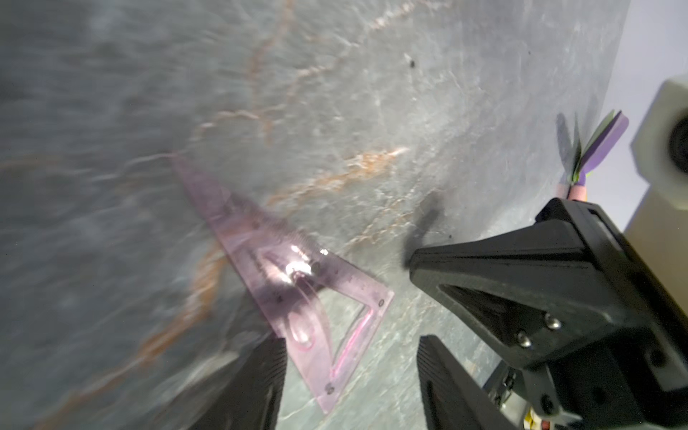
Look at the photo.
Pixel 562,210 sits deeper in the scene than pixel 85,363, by 6.6 centimetres.
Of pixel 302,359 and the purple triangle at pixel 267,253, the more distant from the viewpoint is pixel 302,359.
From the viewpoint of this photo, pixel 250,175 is 7.6 centimetres away.
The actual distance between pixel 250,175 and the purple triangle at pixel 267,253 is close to 2.6 centimetres.
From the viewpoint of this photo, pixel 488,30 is 14.0 centimetres away.
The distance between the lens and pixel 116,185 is 5.8 centimetres.
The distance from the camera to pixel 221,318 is 8.1 centimetres.
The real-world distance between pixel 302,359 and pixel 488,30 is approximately 19.3 centimetres.
